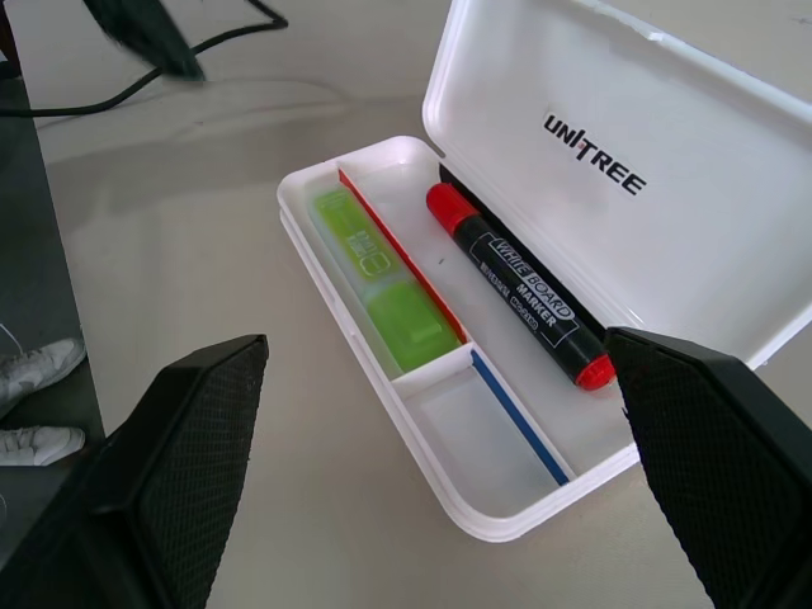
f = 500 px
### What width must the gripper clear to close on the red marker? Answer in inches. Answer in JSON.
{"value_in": 0.7}

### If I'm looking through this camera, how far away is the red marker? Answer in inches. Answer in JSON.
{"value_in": 8.4}

